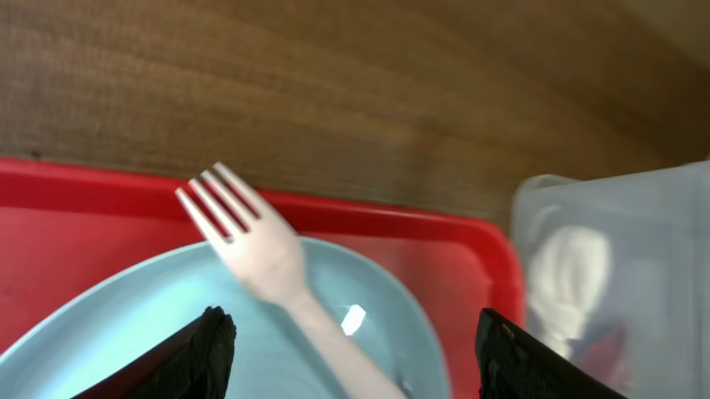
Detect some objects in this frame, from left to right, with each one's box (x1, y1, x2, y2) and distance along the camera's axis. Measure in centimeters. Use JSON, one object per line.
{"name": "red tray", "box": [0, 158, 524, 398], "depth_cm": 11.6}
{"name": "light blue plate", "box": [0, 238, 450, 399], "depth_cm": 11.9}
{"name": "white plastic fork", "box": [175, 163, 406, 399], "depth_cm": 12.5}
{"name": "clear plastic container", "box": [511, 162, 710, 399], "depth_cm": 16.9}

